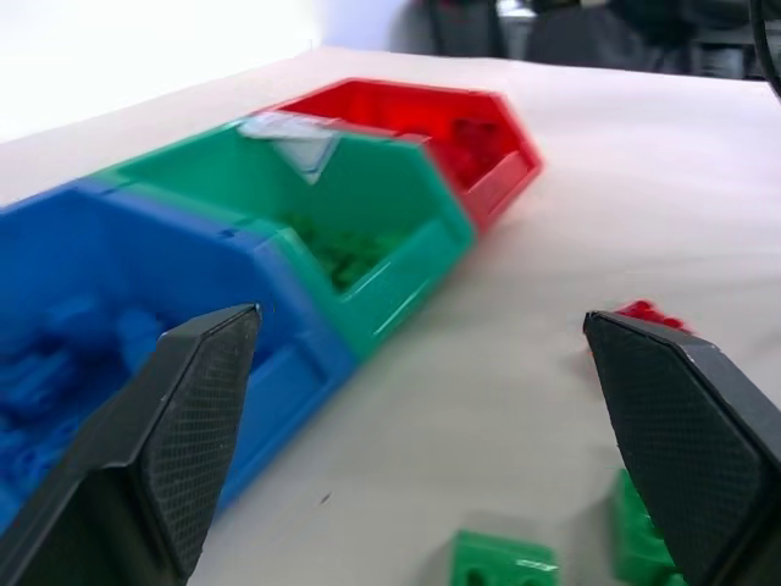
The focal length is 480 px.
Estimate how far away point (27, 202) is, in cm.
21.2
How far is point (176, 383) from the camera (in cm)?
6.6
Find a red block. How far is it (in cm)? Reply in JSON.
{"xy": [483, 153], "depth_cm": 36.4}
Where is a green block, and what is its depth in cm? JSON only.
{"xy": [486, 560], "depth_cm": 14.7}
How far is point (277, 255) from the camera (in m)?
0.179
